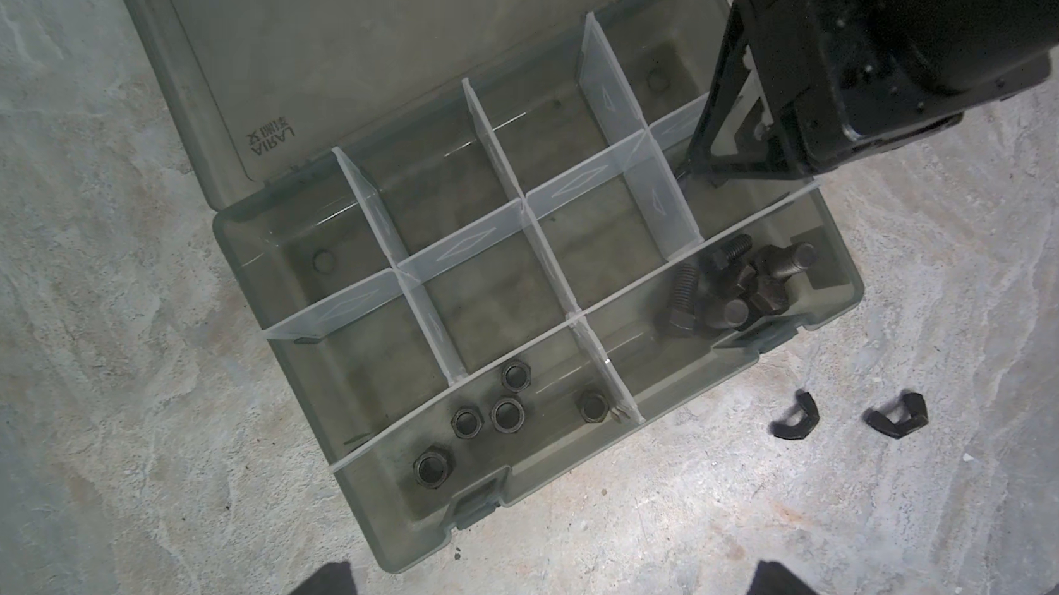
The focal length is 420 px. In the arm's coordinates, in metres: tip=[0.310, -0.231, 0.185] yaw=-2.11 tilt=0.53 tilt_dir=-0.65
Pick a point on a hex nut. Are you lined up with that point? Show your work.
Hex nut: pixel (507, 415)
Where the gripper would land: (539, 435)
Offset right in the image ≈ -0.019 m
Offset up in the image ≈ 0.013 m
Image right, in the arm's axes = (cos(yaw), sin(yaw)) = (cos(-2.11), sin(-2.11)) = (-0.513, -0.858)
Image up, in the arm's axes = (-sin(yaw), cos(yaw)) = (0.858, -0.513)
Move = offset right · image right + offset up · image up = -0.019 · (-0.513, -0.858) + 0.013 · (0.858, -0.513) = (0.021, 0.010) m
Goal = tip + move = (0.310, -0.231) + (0.021, 0.010) = (0.331, -0.221) m
Length of the move = √(0.021² + 0.010²) = 0.023 m
Lined up (within 0.02 m)? 0.023 ≥ 0.02, so no
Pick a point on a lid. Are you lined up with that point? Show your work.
Lid: pixel (297, 36)
Where the gripper would land: (539, 435)
Offset right in the image ≈ -0.150 m
Offset up in the image ≈ 0.234 m
Image right, in the arm's axes = (cos(yaw), sin(yaw)) = (cos(-2.11), sin(-2.11)) = (-0.513, -0.858)
Image up, in the arm's axes = (-sin(yaw), cos(yaw)) = (0.858, -0.513)
Move = offset right · image right + offset up · image up = -0.150 · (-0.513, -0.858) + 0.234 · (0.858, -0.513) = (0.278, 0.009) m
Goal = tip + move = (0.310, -0.231) + (0.278, 0.009) = (0.588, -0.222) m
Length of the move = √(0.278² + 0.009²) = 0.278 m
Lined up (within 0.02 m)? 0.278 ≥ 0.02, so no
